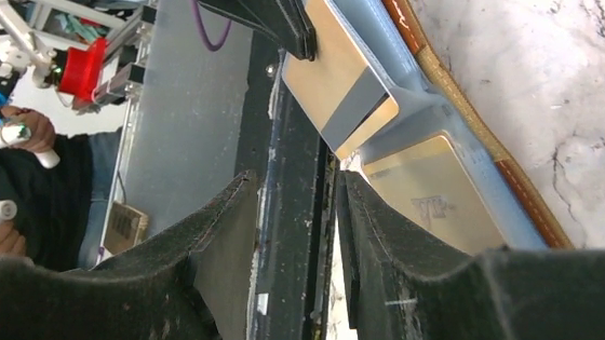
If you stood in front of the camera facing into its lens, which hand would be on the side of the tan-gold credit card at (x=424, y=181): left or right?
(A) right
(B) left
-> (B) left
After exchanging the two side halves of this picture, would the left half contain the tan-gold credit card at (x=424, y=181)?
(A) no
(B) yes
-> (B) yes
